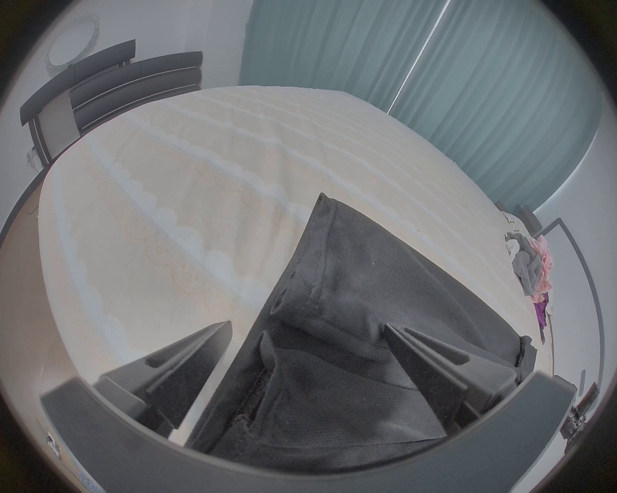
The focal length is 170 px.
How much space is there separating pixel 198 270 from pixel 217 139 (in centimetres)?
17.4

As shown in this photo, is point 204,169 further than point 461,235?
No

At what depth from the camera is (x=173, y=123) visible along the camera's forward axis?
0.171 m

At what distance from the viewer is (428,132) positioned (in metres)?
0.973

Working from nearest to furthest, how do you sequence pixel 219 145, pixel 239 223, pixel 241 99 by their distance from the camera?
pixel 239 223 < pixel 219 145 < pixel 241 99

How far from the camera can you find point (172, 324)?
7.2 centimetres

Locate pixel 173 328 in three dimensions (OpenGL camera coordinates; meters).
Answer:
(-0.074, -0.045, -0.071)

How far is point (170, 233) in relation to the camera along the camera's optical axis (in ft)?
0.317

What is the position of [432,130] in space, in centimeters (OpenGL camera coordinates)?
(97.8, 91.7, -94.7)

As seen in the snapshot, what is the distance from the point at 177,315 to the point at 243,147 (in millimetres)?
181

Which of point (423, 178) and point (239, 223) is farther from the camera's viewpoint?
point (423, 178)

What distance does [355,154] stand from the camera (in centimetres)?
24.2

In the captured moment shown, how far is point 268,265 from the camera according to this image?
0.108m

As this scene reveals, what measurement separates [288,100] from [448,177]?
552mm

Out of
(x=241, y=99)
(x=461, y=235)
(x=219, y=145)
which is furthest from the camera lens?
(x=241, y=99)

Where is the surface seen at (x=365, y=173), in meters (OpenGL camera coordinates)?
(0.080, 0.103, -0.216)

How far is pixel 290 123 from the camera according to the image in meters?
0.250

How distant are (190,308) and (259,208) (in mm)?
88

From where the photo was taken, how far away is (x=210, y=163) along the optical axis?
14.3 cm

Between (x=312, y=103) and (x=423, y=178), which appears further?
(x=312, y=103)

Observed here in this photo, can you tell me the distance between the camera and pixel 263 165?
0.526 ft

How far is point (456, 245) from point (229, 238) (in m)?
0.298

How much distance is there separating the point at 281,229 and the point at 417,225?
17.6 cm
